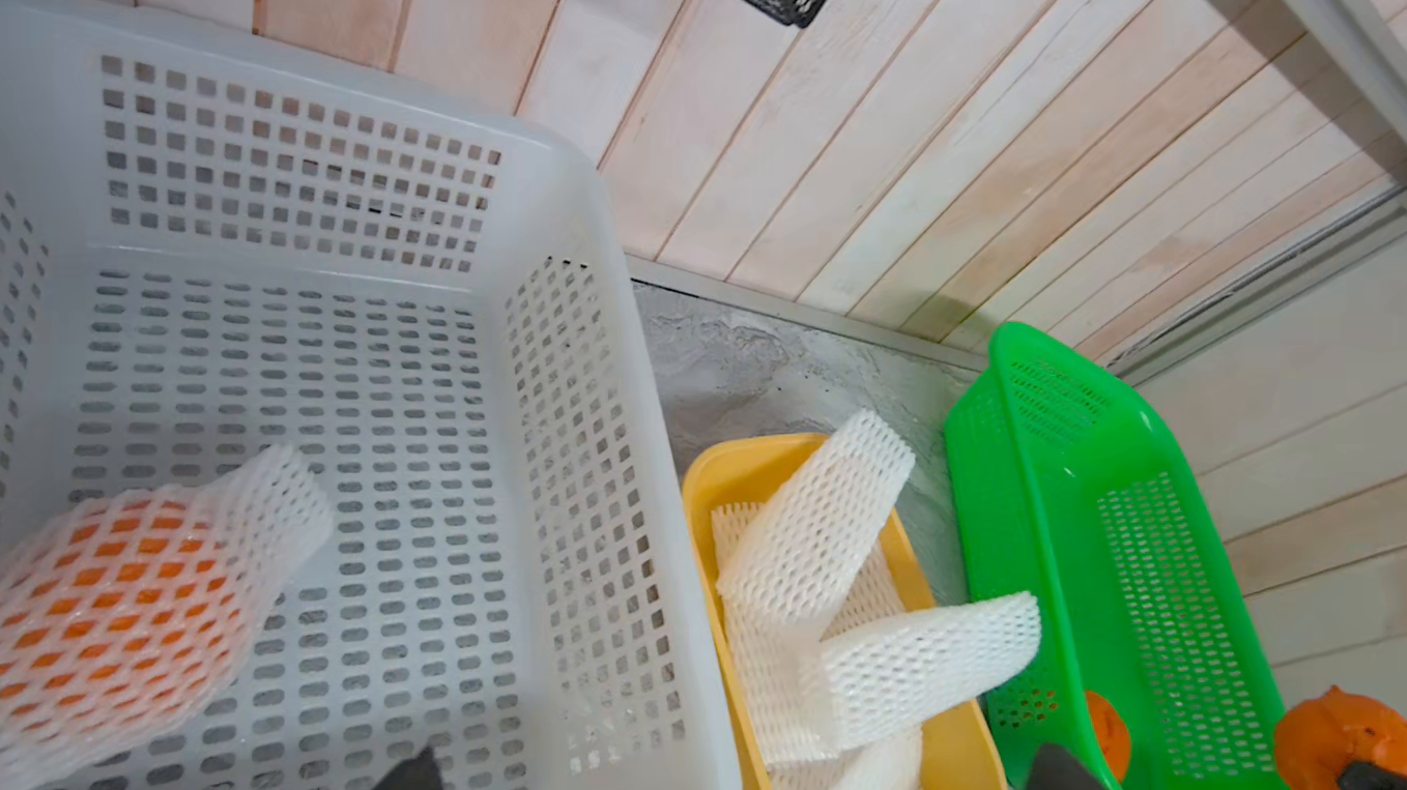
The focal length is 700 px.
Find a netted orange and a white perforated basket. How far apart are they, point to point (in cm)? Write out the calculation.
Netted orange: pixel (98, 610), depth ≈ 21.1 cm
White perforated basket: pixel (255, 54), depth ≈ 29.4 cm
Gap across the image ≈ 19.5 cm
Depth gap = 29.4 − 21.1 = 8.3 cm
Straight-line distance = √(gap across the image² + depth gap²) = √(19.5² + 8.3²) = 21.2 cm
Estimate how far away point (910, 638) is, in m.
0.36
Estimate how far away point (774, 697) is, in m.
0.37
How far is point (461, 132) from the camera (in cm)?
34.6
